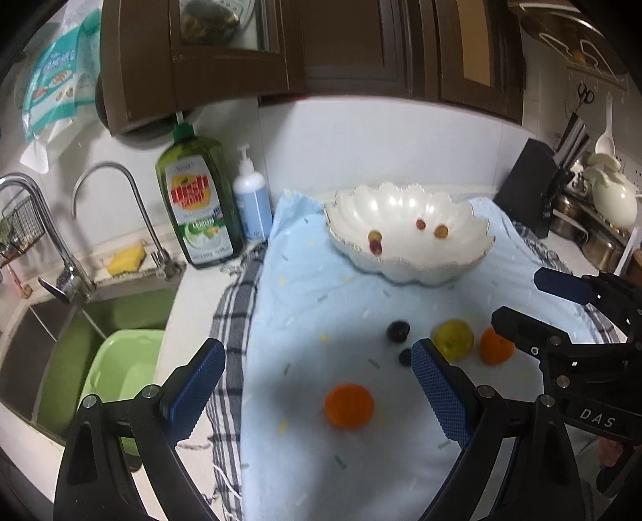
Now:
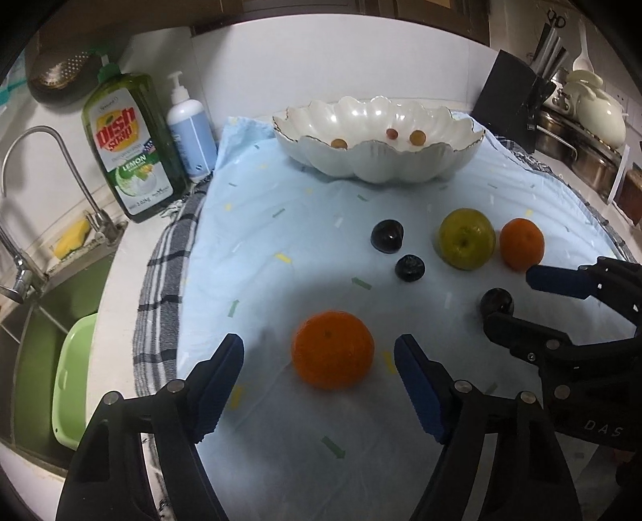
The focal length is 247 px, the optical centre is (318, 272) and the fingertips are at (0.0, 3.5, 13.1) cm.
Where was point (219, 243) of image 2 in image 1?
[275, 315]
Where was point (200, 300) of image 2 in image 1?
[261, 358]
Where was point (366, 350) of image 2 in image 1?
[369, 408]
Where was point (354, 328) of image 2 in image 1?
[363, 394]
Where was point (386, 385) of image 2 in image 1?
[378, 430]
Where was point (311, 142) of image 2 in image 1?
[355, 250]
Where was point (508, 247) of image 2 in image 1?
[484, 347]
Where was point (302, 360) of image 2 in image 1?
[331, 410]
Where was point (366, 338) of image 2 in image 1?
[370, 401]
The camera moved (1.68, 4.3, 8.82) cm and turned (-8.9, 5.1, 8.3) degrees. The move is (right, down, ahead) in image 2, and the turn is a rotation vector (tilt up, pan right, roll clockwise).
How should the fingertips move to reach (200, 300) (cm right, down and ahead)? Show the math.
In image 1: (261, 358)
Lens distortion: too large to triangulate
Depth ≈ 17.8 cm
Right of the camera ≈ -9.3 cm
Down from the camera ≈ 2.2 cm
From the fingertips = (right, down, depth) - fingertips = (-9.3, 2.2, 17.8) - (0.0, 3.5, 13.1) = (-9.3, -1.3, 4.7) cm
Between the fingers? no
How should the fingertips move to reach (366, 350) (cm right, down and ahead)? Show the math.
In image 1: (369, 408)
Lens distortion: too large to triangulate
Depth ≈ 12.0 cm
Right of the camera ≈ 2.5 cm
Down from the camera ≈ 4.0 cm
From the fingertips = (right, down, depth) - fingertips = (2.5, 4.0, 12.0) - (0.0, 3.5, 13.1) = (2.5, 0.5, -1.1) cm
Between the fingers? maybe
